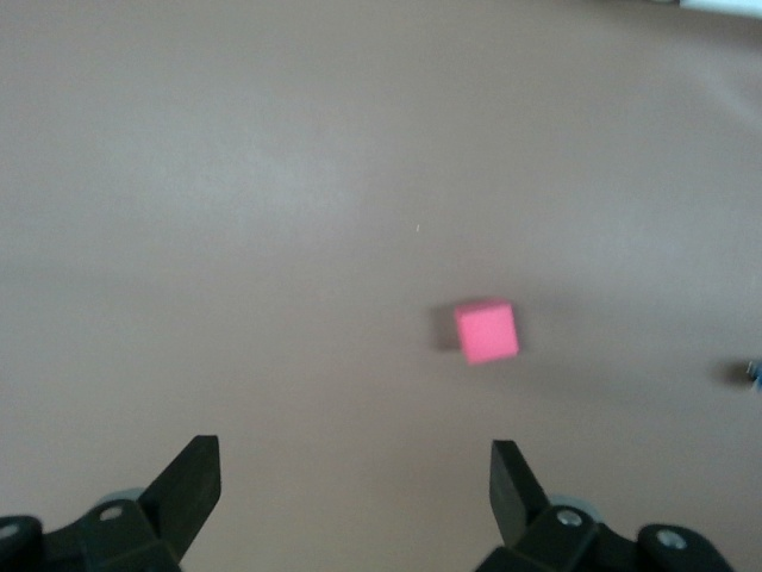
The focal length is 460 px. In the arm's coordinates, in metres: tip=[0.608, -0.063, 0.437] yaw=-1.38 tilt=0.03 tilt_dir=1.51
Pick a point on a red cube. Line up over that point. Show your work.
Red cube: at (487, 330)
Where the gripper would land: (388, 312)
Offset right in the picture ≈ 0.116 m
Offset up in the picture ≈ -0.015 m
Picture right, in the arm's axes = (cos(yaw), sin(yaw)) = (cos(-1.38), sin(-1.38)) = (0.190, -0.982)
Picture up, in the arm's axes = (-sin(yaw), cos(yaw)) = (0.982, 0.190)
Move = offset right × picture right + offset up × picture up = 0.116 × (0.190, -0.982) + (-0.015) × (0.982, 0.190) = (0.007, -0.117) m
New position = tip + move = (0.608, -0.063) + (0.007, -0.117) = (0.615, -0.180) m
Distance to move = √(0.007² + (-0.117)²) = 0.117 m
Lined up already (within 0.02 m)? 0.117 ≥ 0.02, so no
